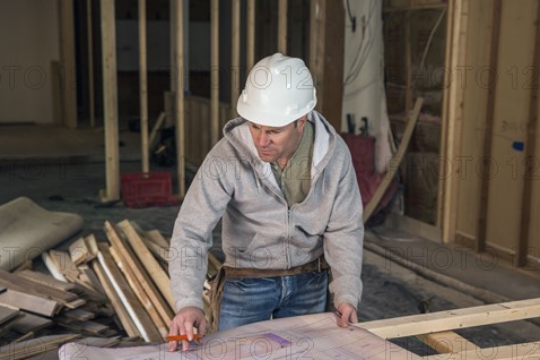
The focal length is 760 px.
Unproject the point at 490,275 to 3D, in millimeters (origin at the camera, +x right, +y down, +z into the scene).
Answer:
(1671, 722, 5718)

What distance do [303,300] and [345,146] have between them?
1.97ft

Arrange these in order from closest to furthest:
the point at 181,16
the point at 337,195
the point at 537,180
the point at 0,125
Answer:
the point at 337,195, the point at 537,180, the point at 181,16, the point at 0,125

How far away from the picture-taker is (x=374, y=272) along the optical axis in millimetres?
5894

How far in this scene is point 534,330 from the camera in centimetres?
467

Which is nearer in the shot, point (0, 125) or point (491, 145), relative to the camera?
point (491, 145)

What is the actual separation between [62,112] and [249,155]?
491 inches

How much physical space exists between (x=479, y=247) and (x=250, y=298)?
3977mm

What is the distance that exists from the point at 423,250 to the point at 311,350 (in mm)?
4515

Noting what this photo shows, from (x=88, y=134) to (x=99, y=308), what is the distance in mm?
8818

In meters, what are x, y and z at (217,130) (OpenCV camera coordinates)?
(-0.57, -0.53, 8.27)

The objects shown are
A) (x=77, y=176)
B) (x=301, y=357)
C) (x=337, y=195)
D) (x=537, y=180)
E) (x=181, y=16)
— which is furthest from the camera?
(x=77, y=176)

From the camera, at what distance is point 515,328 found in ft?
15.4

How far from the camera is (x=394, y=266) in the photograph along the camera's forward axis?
19.7 ft

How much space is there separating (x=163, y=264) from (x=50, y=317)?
805mm

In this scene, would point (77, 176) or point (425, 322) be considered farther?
point (77, 176)

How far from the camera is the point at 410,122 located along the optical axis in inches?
266

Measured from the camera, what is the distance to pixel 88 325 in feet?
14.5

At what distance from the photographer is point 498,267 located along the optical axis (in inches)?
233

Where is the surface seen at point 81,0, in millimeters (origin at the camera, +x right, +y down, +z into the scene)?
(-3704, -3524, 15021)

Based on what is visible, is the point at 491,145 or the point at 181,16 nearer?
the point at 491,145

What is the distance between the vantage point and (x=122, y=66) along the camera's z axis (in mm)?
15068

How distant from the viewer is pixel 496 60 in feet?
19.7
